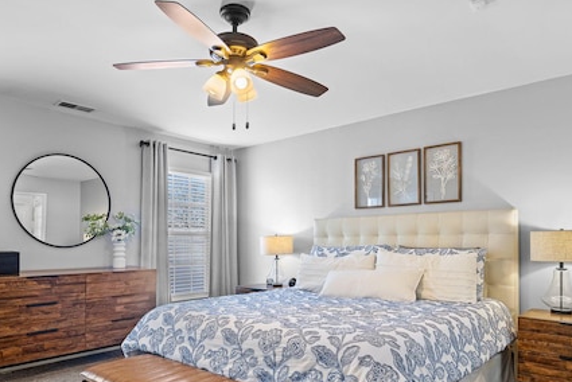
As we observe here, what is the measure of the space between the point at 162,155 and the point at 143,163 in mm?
246

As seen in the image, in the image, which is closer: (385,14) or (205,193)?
(385,14)

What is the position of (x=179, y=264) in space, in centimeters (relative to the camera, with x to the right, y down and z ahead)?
(-135, 94, 534)

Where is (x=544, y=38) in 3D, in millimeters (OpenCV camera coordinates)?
(1697, -994, 2972)

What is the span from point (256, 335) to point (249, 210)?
3610mm

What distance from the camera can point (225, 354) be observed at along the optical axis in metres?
2.43

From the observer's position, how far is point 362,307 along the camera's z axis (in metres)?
3.01

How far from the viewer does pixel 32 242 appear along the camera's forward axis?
4.09m

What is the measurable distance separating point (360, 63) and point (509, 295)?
227 cm

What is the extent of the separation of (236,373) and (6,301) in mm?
2269

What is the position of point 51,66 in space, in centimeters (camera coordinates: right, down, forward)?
(-178, -94, 330)

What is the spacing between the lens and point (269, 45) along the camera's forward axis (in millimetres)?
2314

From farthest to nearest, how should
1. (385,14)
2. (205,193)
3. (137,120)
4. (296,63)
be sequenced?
1. (205,193)
2. (137,120)
3. (296,63)
4. (385,14)

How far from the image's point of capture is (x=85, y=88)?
12.3 feet

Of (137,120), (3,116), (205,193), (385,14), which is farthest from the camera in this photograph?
(205,193)

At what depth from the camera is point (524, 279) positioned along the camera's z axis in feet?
11.9

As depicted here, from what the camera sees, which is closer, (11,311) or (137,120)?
(11,311)

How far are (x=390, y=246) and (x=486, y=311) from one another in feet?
3.89

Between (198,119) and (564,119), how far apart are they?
3385 millimetres

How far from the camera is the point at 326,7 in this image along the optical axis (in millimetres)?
2564

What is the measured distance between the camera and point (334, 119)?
4.75 m

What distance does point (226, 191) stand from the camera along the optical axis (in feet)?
19.3
